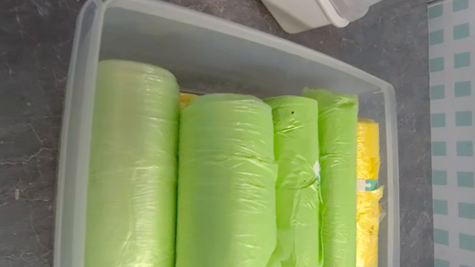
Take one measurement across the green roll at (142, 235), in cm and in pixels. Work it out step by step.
True span ~ 3.8 cm
Edges: (86, 234), (174, 236)
Apparent span = sqrt((174 - 86)**2 + (236 - 234)**2) = 88 px
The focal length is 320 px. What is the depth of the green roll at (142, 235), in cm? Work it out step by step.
Distance = focal length * true span / apparent span = 320 * 3.8 / 88 = 13.8 cm
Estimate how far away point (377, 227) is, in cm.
30.6
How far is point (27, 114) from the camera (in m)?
0.195
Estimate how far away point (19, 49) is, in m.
0.194
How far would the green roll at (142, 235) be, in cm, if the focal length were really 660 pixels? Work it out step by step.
Distance = focal length * true span / apparent span = 660 * 3.8 / 88 = 28.5 cm
